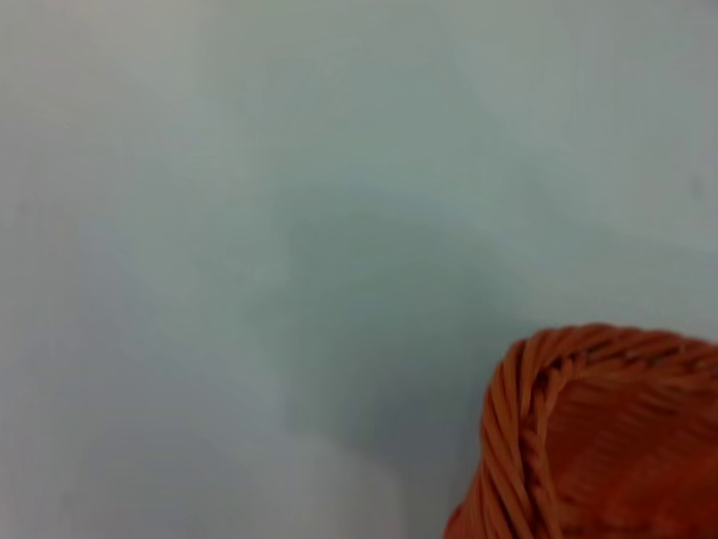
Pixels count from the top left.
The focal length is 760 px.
Does the point at column 219, row 278 lie beyond 370 mm of the camera?
No
Compare the point at column 468, row 239 with the point at column 11, row 310: which one is closer to the camera? Reply in plain English.
Of the two, the point at column 468, row 239 and the point at column 11, row 310, the one nearest the camera is the point at column 11, row 310.
Say which is more distant from the camera: the point at column 424, row 269 or the point at column 172, row 519. Reply in plain English.
Checking the point at column 424, row 269 against the point at column 172, row 519, the farther from the camera turns out to be the point at column 424, row 269.
I'd like the distance from the camera to the point at column 450, row 357. Reply in plain English.
The image puts the point at column 450, row 357 at a depth of 309 mm.
